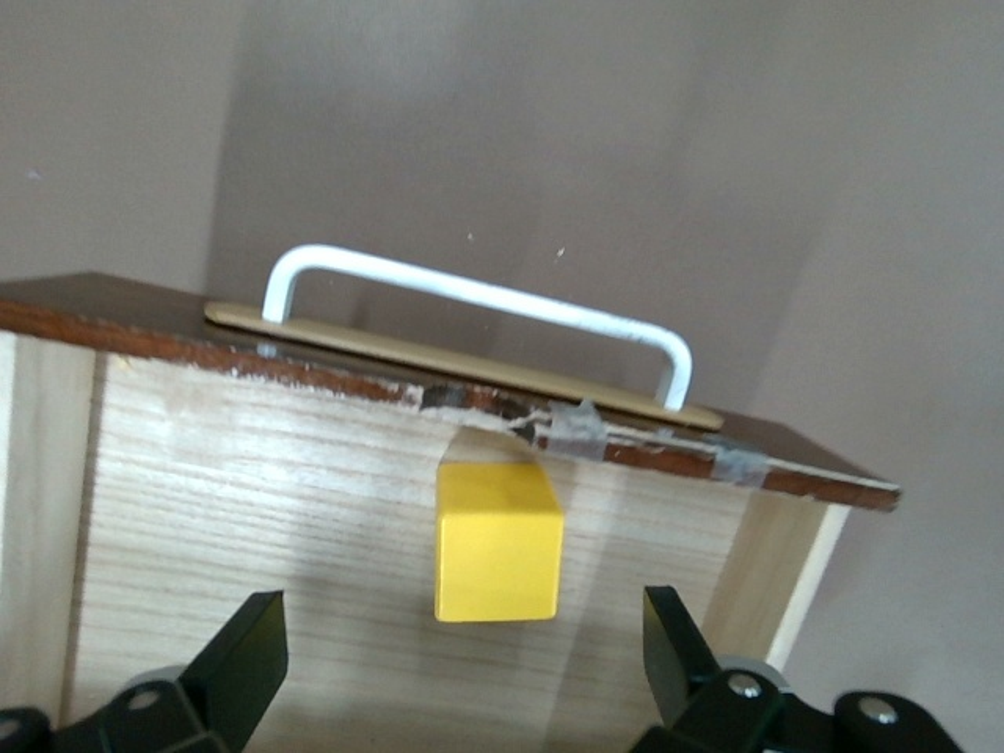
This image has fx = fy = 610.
### Tracing a straight line with your finger from the yellow block seen at (499, 518) toward the handle, do you move right or left? Return JSON.
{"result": "left"}

### Rotate this picture by 180°. Which side is the handle on relative to the yellow block seen at (499, 518), left or right? Return JSON.
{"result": "right"}

### If pixel rows were numbered from the bottom of the photo upward, which of the yellow block seen at (499, 518) or the handle would sit on a lower-numbered row? Return JSON.
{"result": "the yellow block"}

